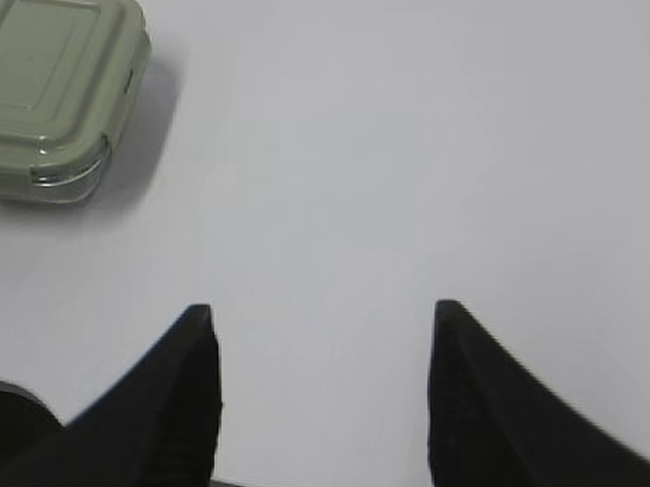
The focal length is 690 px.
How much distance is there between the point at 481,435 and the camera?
3.55 inches

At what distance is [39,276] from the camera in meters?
0.365

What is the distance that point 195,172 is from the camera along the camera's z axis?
408 mm

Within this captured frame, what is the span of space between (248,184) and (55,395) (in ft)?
0.506

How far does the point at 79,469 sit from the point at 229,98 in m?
0.387

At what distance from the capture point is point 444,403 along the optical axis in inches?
4.29

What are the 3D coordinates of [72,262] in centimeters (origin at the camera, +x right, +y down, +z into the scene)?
(-13.5, 1.0, 37.1)

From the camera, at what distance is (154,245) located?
1.244ft

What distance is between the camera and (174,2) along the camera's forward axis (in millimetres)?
483

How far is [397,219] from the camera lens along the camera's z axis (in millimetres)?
402

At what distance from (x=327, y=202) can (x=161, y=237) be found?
97mm

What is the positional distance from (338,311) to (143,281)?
105 millimetres

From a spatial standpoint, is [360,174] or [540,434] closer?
[540,434]

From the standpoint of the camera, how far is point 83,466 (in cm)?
7.4

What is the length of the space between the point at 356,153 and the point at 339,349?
0.429ft

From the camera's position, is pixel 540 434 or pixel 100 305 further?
pixel 100 305

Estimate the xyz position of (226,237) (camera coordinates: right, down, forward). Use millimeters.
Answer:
(-55, -4, 386)

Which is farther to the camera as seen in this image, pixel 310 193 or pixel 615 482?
pixel 310 193

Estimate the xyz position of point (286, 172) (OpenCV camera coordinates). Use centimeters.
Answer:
(-2.3, -4.3, 41.3)

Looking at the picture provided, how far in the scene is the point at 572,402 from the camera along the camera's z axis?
352 mm

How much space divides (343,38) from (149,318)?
24.3 cm
